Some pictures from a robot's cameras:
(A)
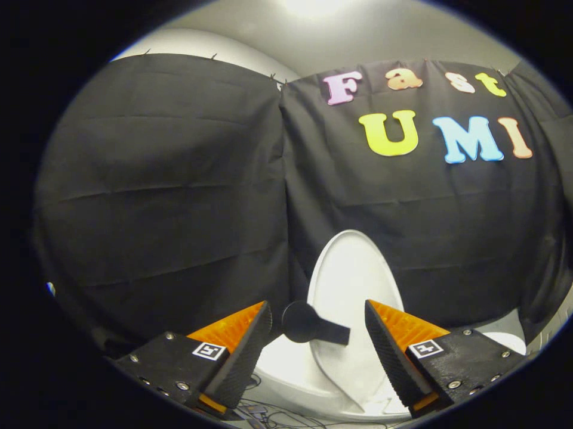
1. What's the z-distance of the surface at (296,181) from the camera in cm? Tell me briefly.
Its depth is about 108.7 centimetres.
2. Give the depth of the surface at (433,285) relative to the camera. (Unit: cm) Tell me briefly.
Approximately 70.5 centimetres.
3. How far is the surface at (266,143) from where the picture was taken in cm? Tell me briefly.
102.5 centimetres or so.
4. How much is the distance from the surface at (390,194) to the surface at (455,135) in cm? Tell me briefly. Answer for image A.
53.1 centimetres
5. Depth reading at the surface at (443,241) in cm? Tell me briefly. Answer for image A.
It's about 69.0 centimetres away.
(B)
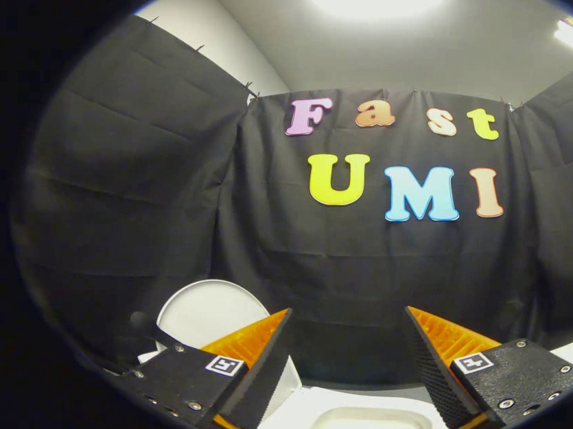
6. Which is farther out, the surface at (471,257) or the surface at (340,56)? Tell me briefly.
I think the surface at (340,56).
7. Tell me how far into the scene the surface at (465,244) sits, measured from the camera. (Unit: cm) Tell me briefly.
Looks like 75.6 centimetres.
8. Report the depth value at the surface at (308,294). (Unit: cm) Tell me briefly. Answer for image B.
Depth: 95.3 centimetres.
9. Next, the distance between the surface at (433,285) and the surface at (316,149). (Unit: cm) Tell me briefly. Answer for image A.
My estimate is 105.0 centimetres.
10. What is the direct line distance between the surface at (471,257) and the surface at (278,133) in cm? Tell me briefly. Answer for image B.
Roughly 126.7 centimetres in a straight line.
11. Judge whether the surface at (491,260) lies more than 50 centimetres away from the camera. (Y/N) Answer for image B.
Y.
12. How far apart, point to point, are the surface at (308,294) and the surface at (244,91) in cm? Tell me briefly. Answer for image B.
approx 148.3 centimetres
